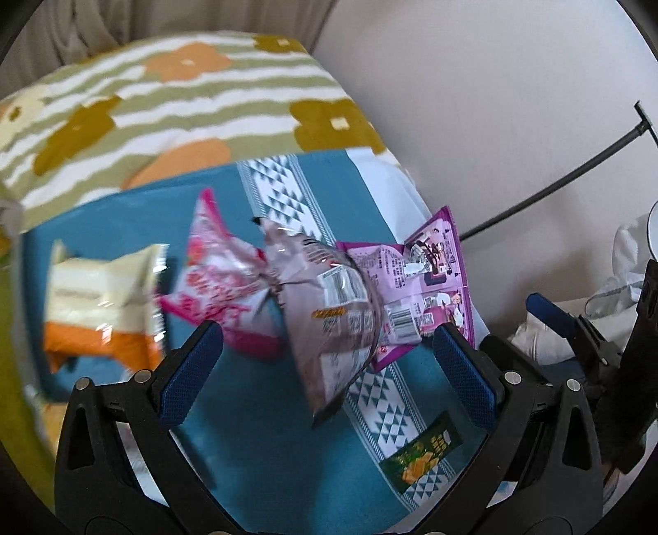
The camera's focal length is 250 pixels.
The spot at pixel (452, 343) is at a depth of 0.085 meters.
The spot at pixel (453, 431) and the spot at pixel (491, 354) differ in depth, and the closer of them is the spot at pixel (491, 354).
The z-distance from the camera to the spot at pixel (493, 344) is 0.103 meters.
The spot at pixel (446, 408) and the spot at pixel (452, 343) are 0.213 meters apart.
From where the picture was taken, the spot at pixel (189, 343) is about 0.083 meters away.
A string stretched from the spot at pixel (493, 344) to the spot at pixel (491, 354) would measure 0.005 meters.
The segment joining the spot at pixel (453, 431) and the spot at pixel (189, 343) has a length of 0.289 meters.
